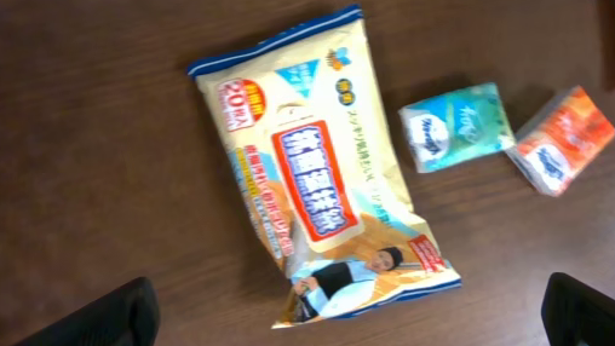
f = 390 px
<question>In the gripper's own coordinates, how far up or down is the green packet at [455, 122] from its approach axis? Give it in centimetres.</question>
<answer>3.4 cm down.</answer>
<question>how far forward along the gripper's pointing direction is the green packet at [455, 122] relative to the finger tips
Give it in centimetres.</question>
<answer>Around 21.0 cm.</answer>
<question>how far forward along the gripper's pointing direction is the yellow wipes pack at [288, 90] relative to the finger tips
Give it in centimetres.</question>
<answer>Around 20.7 cm.</answer>
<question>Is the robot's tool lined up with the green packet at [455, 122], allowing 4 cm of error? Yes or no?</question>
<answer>No.</answer>
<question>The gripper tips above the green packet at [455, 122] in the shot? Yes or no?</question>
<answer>No.</answer>
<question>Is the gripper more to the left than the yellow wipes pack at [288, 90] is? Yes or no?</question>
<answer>No.</answer>
